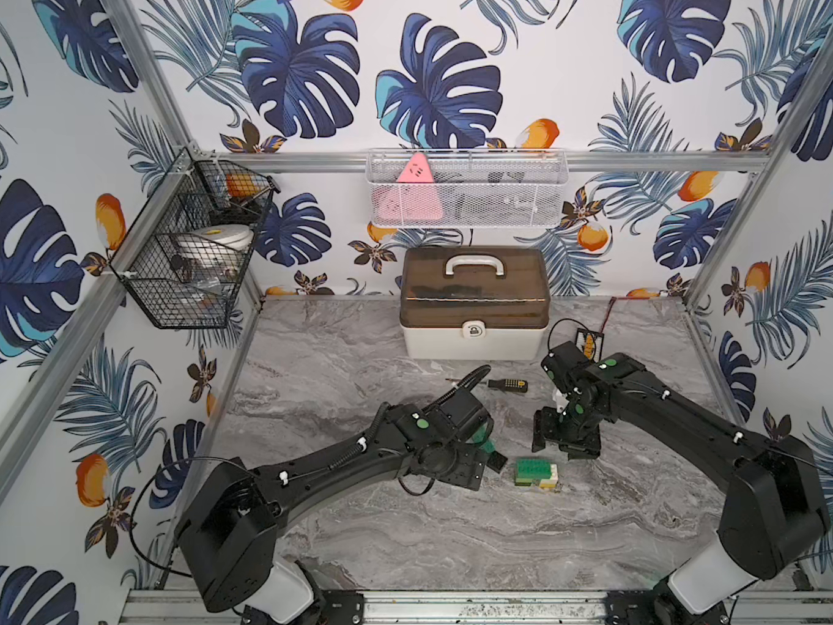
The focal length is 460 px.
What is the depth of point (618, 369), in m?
0.625
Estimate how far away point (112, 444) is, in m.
0.745
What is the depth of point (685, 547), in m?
0.843
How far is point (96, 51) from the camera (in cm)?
71.6
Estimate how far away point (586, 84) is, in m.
0.847
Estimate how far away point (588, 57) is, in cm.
81.3
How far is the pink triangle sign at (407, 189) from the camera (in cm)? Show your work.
Endpoints: (407, 157), (407, 221)
Actual size ≈ 12.2 cm
Size in the image = 221 − 157 = 64 px
Distance = focal length × actual size / size in the image = 460 × 12.2 / 64 = 87.7 cm
